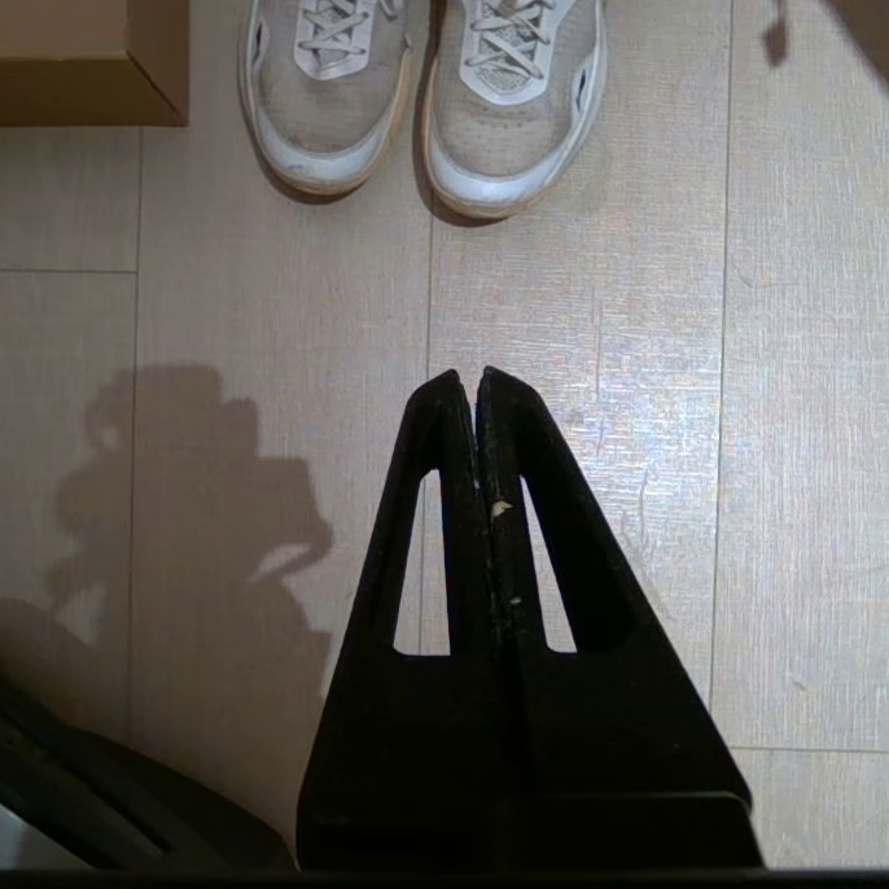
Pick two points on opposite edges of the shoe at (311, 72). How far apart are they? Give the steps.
Real span ≈ 11.2 cm
Edges: (239, 70), (409, 77)
Span in pixels = √((409 - 239)² + (77 - 70)²) = 170 px
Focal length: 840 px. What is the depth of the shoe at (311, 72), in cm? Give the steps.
Depth = focal length × real span / span in pixels = 840 × 11.2 / 170 = 55.3 cm
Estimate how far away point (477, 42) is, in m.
0.52
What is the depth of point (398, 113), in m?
0.56
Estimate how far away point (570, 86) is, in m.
0.53
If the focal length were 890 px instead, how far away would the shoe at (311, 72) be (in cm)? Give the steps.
Depth = focal length × real span / span in pixels = 890 × 11.2 / 170 = 58.6 cm
